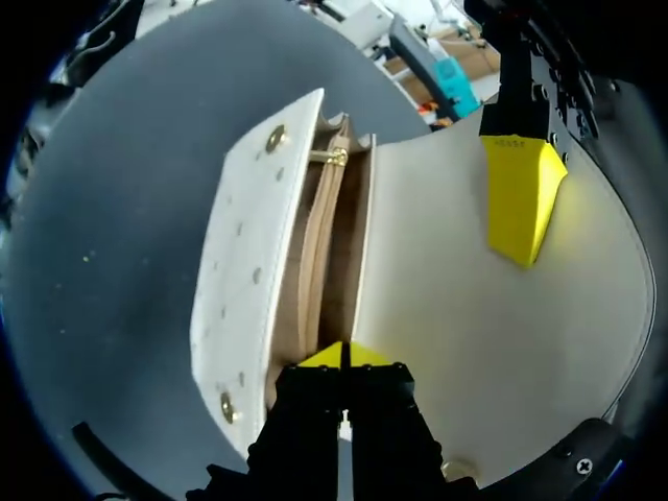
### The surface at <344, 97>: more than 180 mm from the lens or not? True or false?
true

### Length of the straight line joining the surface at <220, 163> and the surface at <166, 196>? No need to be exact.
about 65 mm

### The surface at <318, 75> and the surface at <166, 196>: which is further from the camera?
the surface at <318, 75>

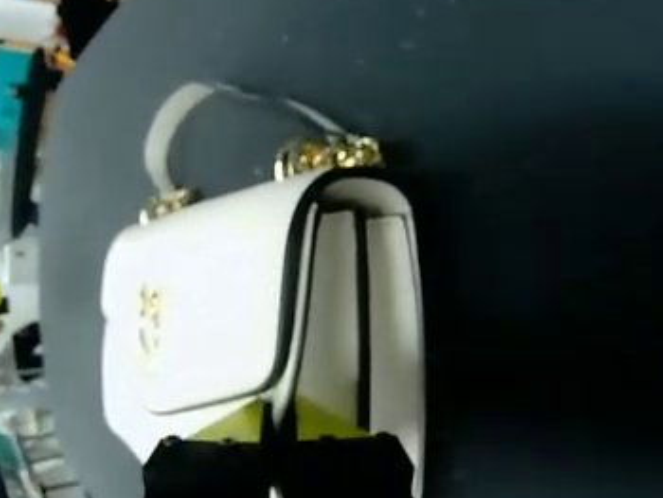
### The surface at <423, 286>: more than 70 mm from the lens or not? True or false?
true

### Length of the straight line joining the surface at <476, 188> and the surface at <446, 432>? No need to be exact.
about 91 mm

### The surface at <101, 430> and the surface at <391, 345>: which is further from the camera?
the surface at <101, 430>

